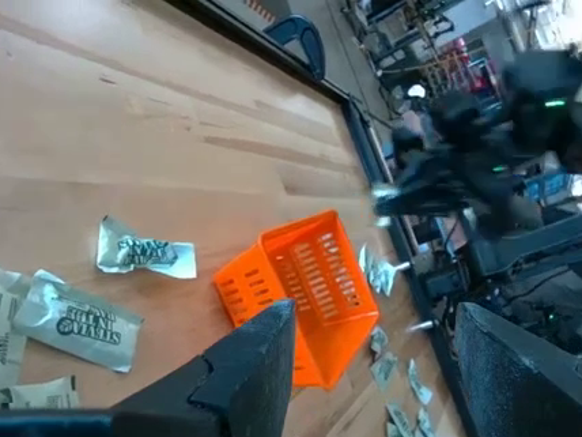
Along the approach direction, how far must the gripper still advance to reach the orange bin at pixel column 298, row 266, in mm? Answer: Looks like 298 mm.
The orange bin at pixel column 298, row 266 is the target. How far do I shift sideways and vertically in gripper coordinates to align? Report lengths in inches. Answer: It's 2 in to the left and 4 in down in the gripper's frame.
